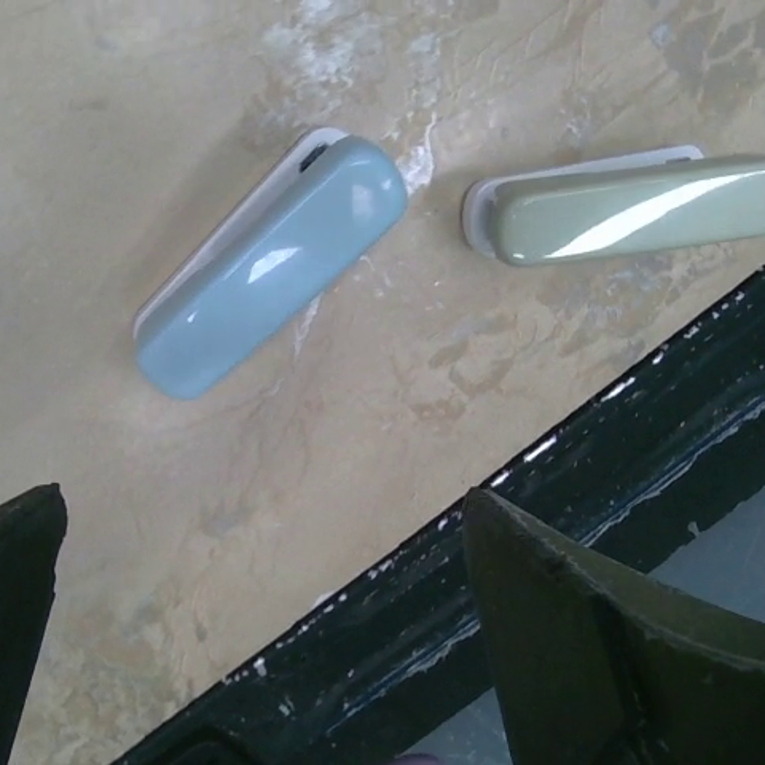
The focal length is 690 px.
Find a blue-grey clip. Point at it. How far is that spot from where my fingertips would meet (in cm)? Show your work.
Where the fingertips would meet: pixel (263, 501), depth ≈ 14.8 cm
Blue-grey clip: pixel (325, 203), depth ≈ 20.0 cm
Forward = object depth - fingertip depth = 20.0 - 14.8 = 5.2 cm
Right of the fingertips ≈ 1.5 cm
Down from the fingertips ≈ -7.8 cm
Total distance = sqrt(forward^2 + right^2 + down^2) = sqrt(5.2^2 + 1.5^2 + (-7.8)^2) = 9.5 cm
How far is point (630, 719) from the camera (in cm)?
7.5
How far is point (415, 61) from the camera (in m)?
0.242
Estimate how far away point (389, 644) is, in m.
0.343
